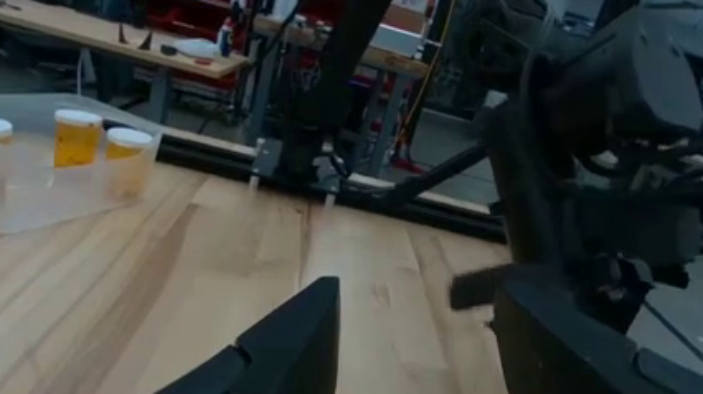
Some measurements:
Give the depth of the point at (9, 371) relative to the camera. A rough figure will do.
Maybe 327 millimetres.
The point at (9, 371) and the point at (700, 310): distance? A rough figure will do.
Somewhere around 3705 millimetres.
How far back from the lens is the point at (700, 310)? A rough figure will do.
It's roughly 3133 millimetres from the lens.
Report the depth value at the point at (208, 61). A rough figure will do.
About 2710 millimetres from the camera.
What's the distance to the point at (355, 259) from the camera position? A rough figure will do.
Looks like 617 millimetres.
